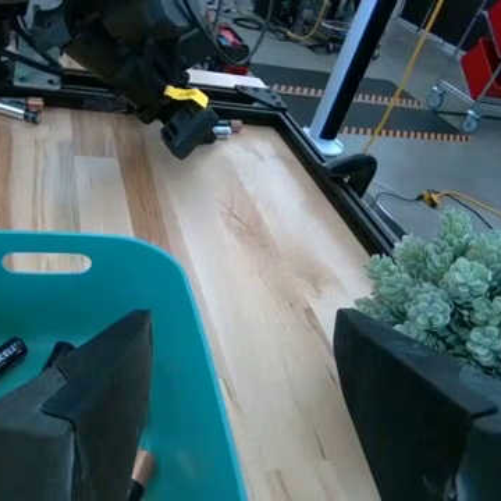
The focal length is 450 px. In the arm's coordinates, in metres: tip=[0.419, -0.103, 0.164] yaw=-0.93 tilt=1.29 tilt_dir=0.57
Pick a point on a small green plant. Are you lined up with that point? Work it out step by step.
Small green plant: at (475, 292)
Where the gripper would land if lowered vertically: below the image
Gap right in the image ≈ 0.134 m
Gap up in the image ≈ 0.084 m
Image right, in the arm's axes = (cos(yaw), sin(yaw)) = (cos(-0.93), sin(-0.93)) = (0.598, -0.802)
Image up, in the arm's axes = (-sin(yaw), cos(yaw)) = (0.802, 0.598)
Move = gap right × image right + gap up × image up = 0.134 × (0.598, -0.802) + 0.084 × (0.802, 0.598) = (0.148, -0.057) m
Goal = tip + move = (0.419, -0.103) + (0.148, -0.057) = (0.567, -0.160) m
Distance to move = √(0.148² + (-0.057)²) = 0.159 m
Lined up (within 0.02 m)? 0.159 ≥ 0.02, so no
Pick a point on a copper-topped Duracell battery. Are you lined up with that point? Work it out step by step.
Copper-topped Duracell battery: at (2, 359)
Where the gripper would land if lowered vertically: below the image
Gap right in the image ≈ -0.092 m
Gap up in the image ≈ 0.090 m
Image right, in the arm's axes = (cos(yaw), sin(yaw)) = (cos(-0.93), sin(-0.93)) = (0.598, -0.802)
Image up, in the arm's axes = (-sin(yaw), cos(yaw)) = (0.802, 0.598)
Move = gap right × image right + gap up × image up = -0.092 × (0.598, -0.802) + 0.090 × (0.802, 0.598) = (0.017, 0.128) m
Goal = tip + move = (0.419, -0.103) + (0.017, 0.128) = (0.436, 0.025) m
Distance to move = √(0.017² + 0.128²) = 0.129 m
Lined up (within 0.02 m)? 0.129 ≥ 0.02, so no
